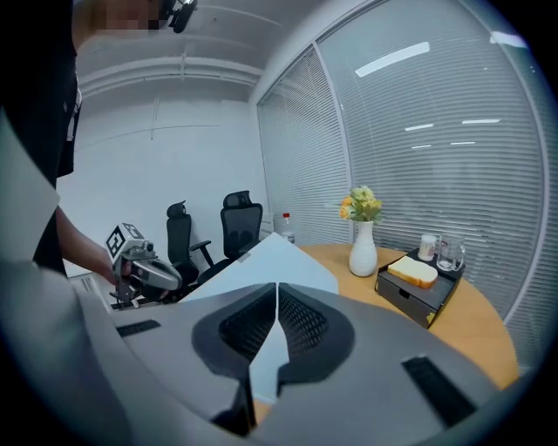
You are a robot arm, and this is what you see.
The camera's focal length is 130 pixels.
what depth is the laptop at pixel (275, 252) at 1.0 ft
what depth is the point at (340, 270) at 1.6 ft
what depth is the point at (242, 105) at 5.2 ft
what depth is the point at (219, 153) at 4.9 ft
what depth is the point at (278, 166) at 4.5 ft
